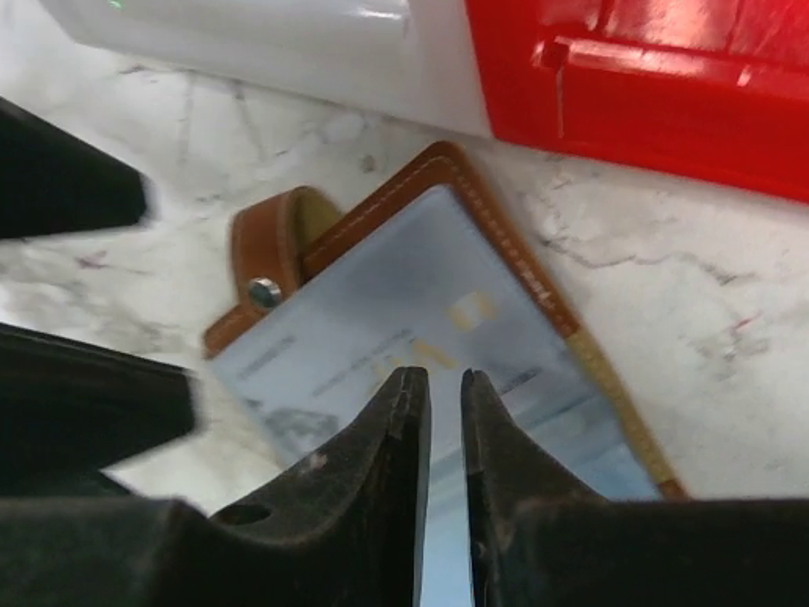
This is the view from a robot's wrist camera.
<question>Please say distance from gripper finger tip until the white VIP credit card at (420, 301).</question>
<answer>3.4 centimetres</answer>
